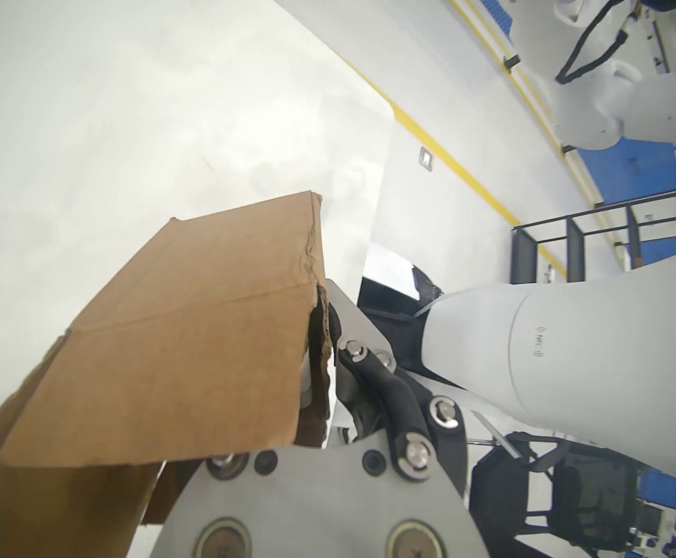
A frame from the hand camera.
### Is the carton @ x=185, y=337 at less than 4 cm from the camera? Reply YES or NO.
NO.

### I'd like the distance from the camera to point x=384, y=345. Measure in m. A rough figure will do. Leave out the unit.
0.09

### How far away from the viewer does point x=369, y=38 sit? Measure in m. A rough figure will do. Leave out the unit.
1.40

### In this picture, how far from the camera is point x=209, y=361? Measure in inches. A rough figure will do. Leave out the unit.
3

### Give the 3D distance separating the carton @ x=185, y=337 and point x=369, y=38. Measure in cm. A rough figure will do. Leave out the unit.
198

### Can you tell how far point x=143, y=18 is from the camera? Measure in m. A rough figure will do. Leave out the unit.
0.30

